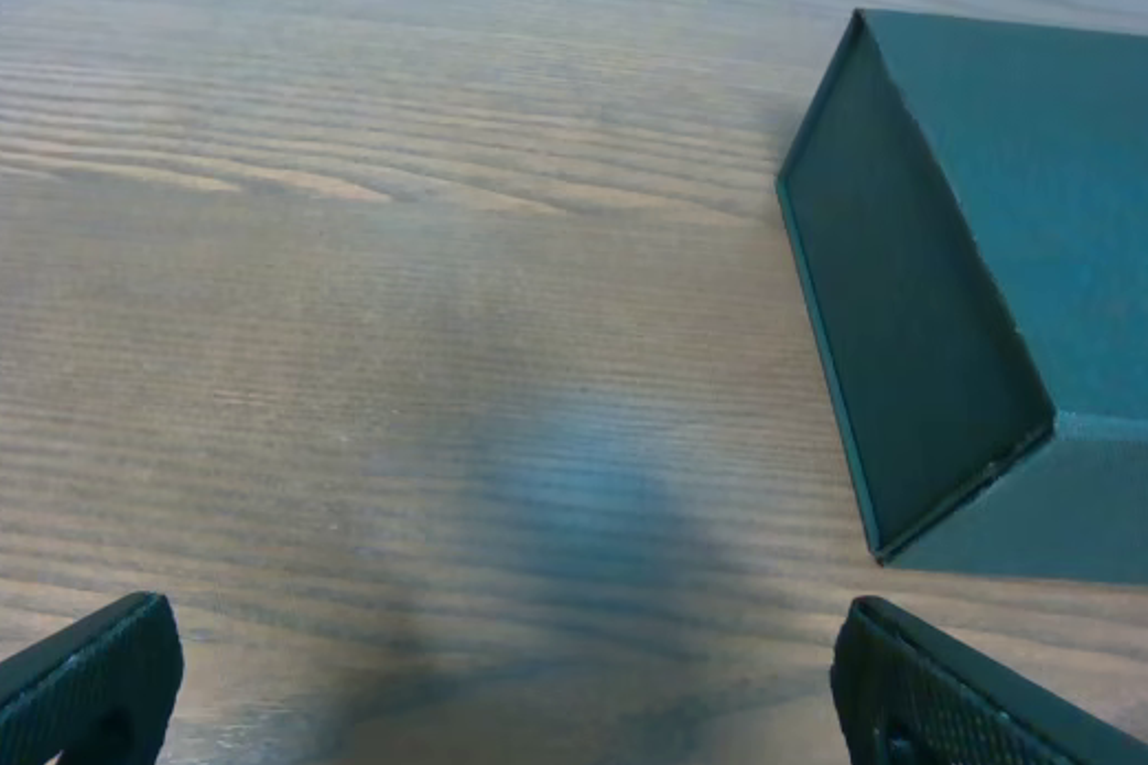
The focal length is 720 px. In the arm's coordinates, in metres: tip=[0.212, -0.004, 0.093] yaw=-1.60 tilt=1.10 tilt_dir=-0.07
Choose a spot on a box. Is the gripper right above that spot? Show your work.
Box: at (992, 170)
Spot straight below the gripper: (460, 762)
Gap right in the picture ≈ 0.144 m
Gap up in the picture ≈ 0.143 m
Picture right, in the arm's axes = (cos(yaw), sin(yaw)) = (cos(-1.60), sin(-1.60)) = (-0.029, -1.000)
Picture up, in the arm's axes = (-sin(yaw), cos(yaw)) = (1.000, -0.029)
Move = gap right * picture right + gap up * picture up = 0.144 * (-0.029, -1.000) + 0.143 * (1.000, -0.029) = (0.139, -0.148) m
New position = tip + move = (0.212, -0.004) + (0.139, -0.148) = (0.351, -0.152) m
Length of the move = sqrt(0.139^2 + (-0.148)^2) = 0.203 m
Lined up (within 0.02 m)? 0.203 >= 0.02, so no
